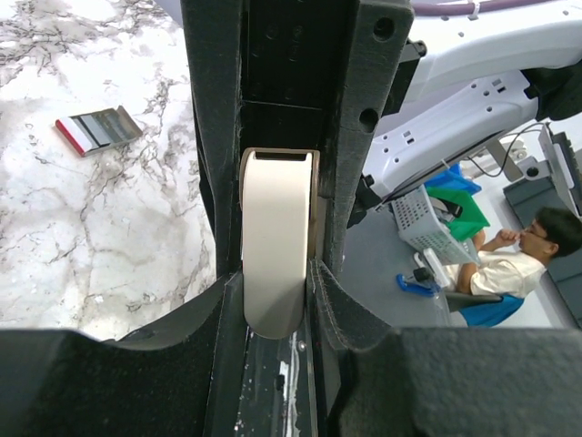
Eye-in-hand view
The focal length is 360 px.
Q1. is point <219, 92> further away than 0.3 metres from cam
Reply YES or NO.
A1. NO

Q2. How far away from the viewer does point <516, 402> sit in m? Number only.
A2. 0.030

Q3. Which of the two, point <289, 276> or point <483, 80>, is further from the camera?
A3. point <483, 80>

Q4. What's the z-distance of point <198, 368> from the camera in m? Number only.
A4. 0.062

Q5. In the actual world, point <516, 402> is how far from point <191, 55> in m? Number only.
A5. 0.139

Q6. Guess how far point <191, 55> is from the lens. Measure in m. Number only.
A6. 0.131

